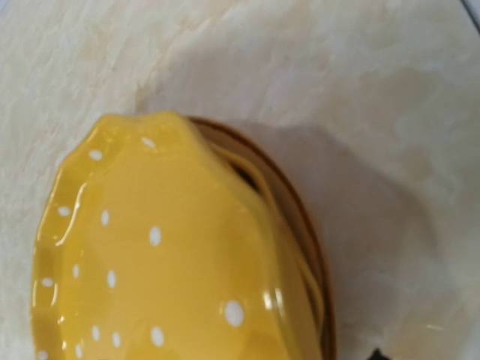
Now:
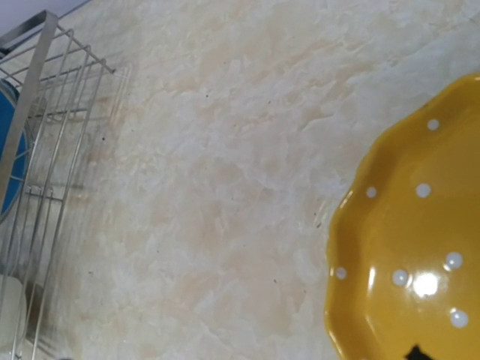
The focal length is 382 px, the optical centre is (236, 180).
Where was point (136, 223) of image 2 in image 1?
out of view
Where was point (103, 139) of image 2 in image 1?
out of view
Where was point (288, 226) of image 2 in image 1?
hidden
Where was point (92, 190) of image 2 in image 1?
out of view
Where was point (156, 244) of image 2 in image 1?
[6, 339]
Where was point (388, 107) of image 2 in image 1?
hidden
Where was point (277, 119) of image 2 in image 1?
[30, 213]
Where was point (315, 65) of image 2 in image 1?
[38, 156]
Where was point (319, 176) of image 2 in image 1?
hidden
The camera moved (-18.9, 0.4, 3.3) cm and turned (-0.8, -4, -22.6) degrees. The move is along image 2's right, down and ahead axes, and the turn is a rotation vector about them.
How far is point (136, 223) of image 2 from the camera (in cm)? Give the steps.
In image 1: out of view, so can't triangulate
Depth by eye ≈ 35.6 cm
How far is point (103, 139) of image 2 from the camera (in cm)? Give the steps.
In image 1: out of view, so can't triangulate
Depth by eye ≈ 42.4 cm
